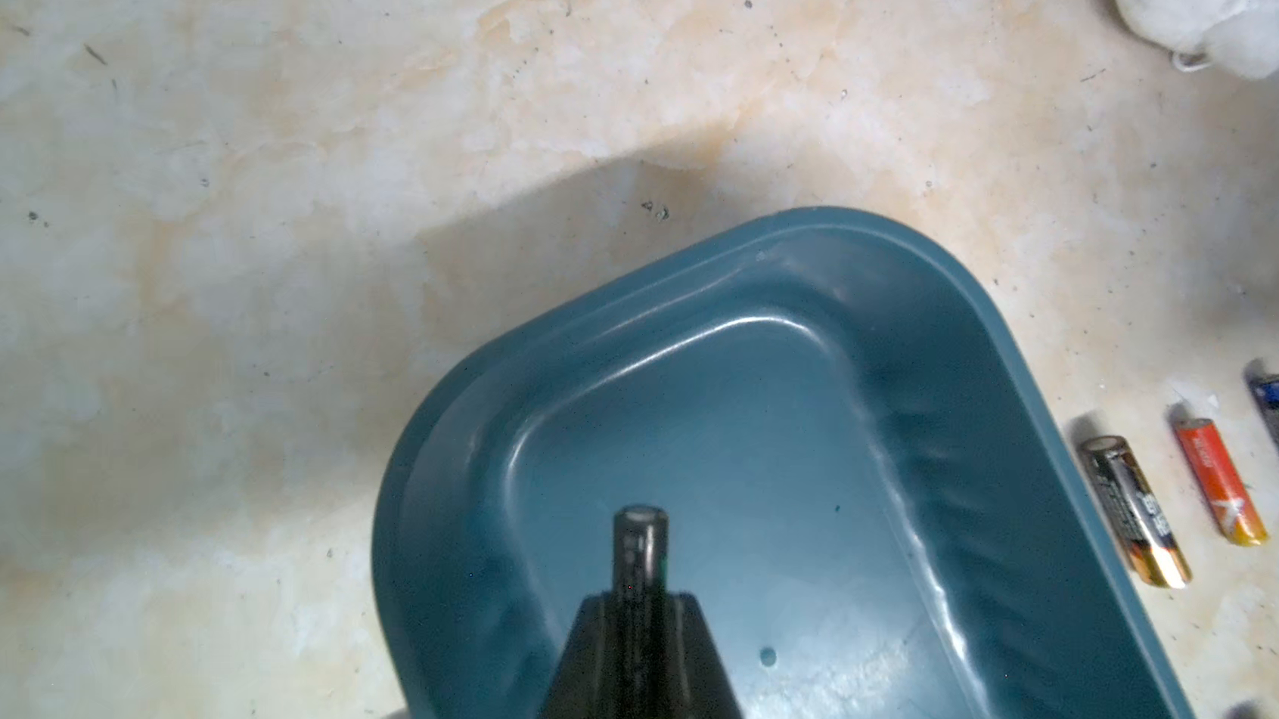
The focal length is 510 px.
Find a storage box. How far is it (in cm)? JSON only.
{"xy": [965, 441], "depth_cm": 15.3}
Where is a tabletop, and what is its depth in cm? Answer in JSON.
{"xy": [337, 112], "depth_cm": 19.4}
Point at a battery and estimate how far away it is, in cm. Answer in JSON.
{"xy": [639, 568], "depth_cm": 8.7}
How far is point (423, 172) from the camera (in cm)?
19.3
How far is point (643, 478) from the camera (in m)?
0.180
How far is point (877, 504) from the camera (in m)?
0.184
